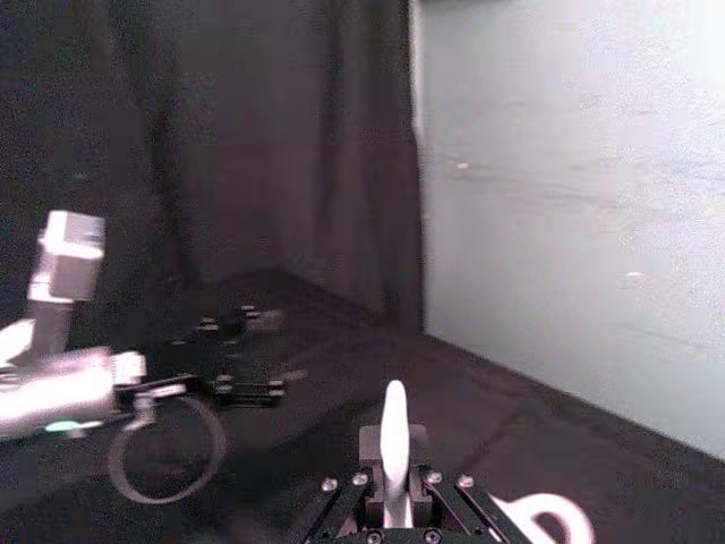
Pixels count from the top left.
The real-world distance between the spot at x=230, y=262 and the spot at x=574, y=100 is approximately 65.6 cm.
Looking through the camera, the spot at x=240, y=238 is about 86.0 cm away.
The spot at x=591, y=490 has a depth from the camera of 37.9 cm.
The distance from the camera to the spot at x=230, y=262 is 86.7 cm.
